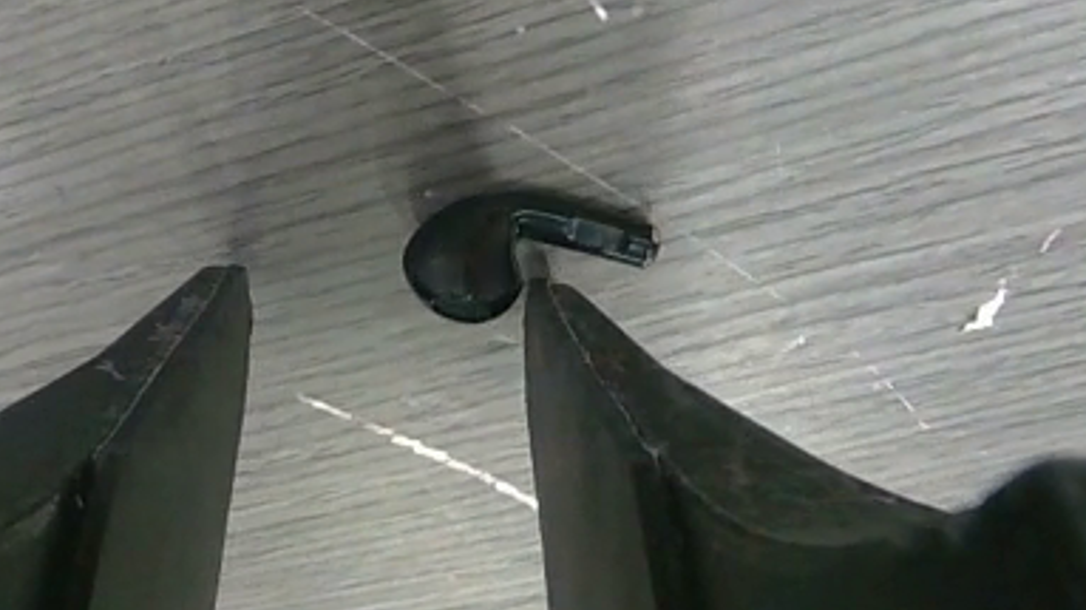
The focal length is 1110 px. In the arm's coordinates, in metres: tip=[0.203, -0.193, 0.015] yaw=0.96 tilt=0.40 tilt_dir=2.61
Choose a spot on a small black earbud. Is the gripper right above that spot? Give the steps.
Small black earbud: at (463, 270)
Where the gripper would land: (382, 278)
Gap right in the picture: about 0.011 m
Gap up in the picture: about 0.004 m
Picture right, in the arm's axes = (cos(yaw), sin(yaw)) = (cos(0.96), sin(0.96)) = (0.574, 0.819)
Picture up, in the arm's axes = (-sin(yaw), cos(yaw)) = (-0.819, 0.574)
Move = gap right * picture right + gap up * picture up = 0.011 * (0.574, 0.819) + 0.004 * (-0.819, 0.574) = (0.003, 0.011) m
New position = tip + move = (0.203, -0.193) + (0.003, 0.011) = (0.206, -0.182) m
Length of the move = sqrt(0.003^2 + 0.011^2) = 0.011 m
Lined up (within 0.02 m)? 0.011 < 0.02, so yes
